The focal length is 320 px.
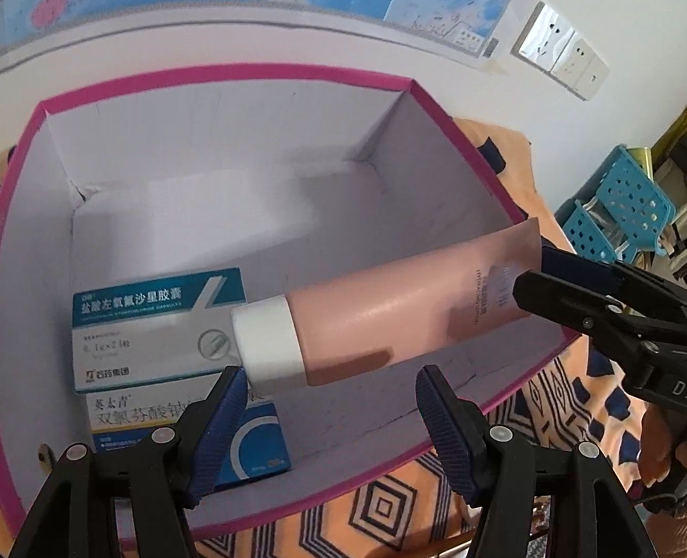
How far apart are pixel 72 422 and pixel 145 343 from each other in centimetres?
6.7

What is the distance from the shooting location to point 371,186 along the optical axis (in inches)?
11.32

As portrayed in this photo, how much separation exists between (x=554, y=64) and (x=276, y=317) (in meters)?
0.455

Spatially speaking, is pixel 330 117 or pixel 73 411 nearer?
pixel 73 411

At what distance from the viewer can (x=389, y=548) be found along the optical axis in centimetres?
14.8

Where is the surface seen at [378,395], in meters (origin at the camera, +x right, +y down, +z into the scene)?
(0.023, 0.075, 0.199)

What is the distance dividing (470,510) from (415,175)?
260mm

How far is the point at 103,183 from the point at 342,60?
224mm

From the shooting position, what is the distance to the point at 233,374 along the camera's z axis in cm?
10.2

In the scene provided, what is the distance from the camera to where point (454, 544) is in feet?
0.478

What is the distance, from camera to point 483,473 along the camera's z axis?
0.062m

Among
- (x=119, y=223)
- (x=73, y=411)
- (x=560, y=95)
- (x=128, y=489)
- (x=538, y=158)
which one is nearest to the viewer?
(x=128, y=489)

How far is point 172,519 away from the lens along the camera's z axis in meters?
0.044

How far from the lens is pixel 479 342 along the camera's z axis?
225 mm

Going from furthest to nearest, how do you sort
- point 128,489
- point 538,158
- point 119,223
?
point 538,158
point 119,223
point 128,489

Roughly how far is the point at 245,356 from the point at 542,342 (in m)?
0.168

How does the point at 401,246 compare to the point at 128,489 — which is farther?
the point at 401,246

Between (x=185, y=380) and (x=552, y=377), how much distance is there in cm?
30.9

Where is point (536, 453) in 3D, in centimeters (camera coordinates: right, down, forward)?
(5.2, 4.6, 6.6)

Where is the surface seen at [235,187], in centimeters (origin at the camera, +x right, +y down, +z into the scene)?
(-8.6, -7.4, 24.1)

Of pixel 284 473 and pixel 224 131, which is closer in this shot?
pixel 284 473

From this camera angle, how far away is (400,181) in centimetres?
27.1

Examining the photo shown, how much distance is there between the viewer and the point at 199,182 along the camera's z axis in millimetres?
232
